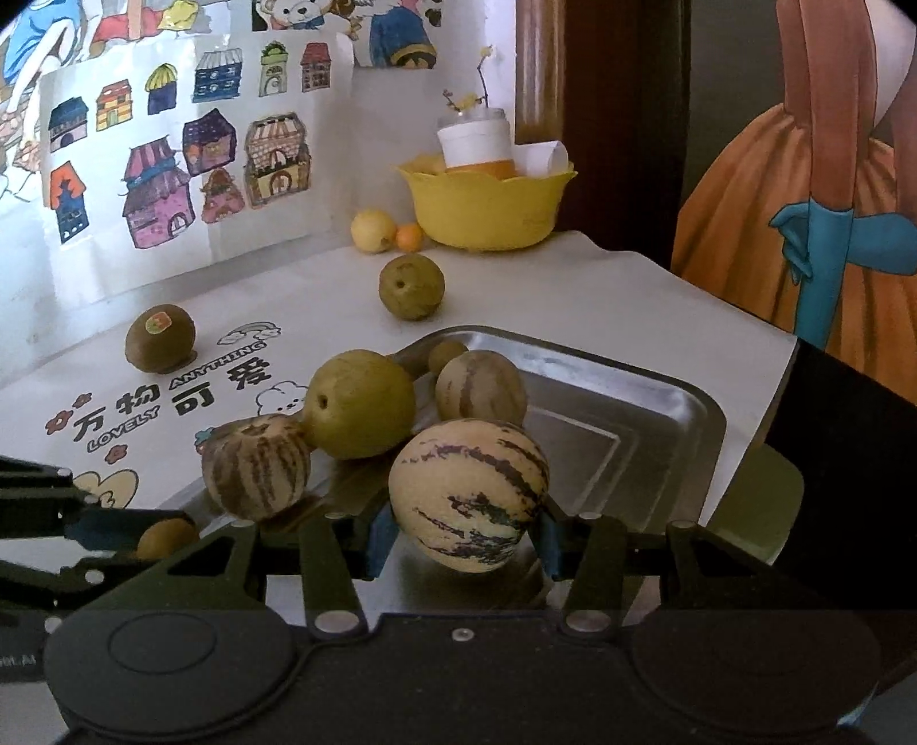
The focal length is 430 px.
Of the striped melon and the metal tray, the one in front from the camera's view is the striped melon.
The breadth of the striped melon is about 43 mm.
